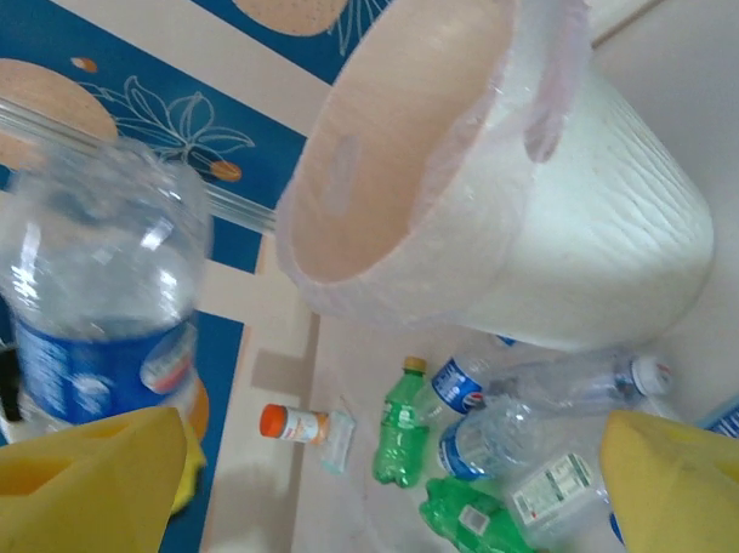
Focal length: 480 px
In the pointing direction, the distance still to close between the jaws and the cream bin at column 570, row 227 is 8.2 in.
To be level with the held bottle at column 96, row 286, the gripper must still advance 2.1 in.
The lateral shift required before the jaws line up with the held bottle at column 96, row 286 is 3.5 in to the left.
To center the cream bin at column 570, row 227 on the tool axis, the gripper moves 4.4 in to the right and 1.7 in down.
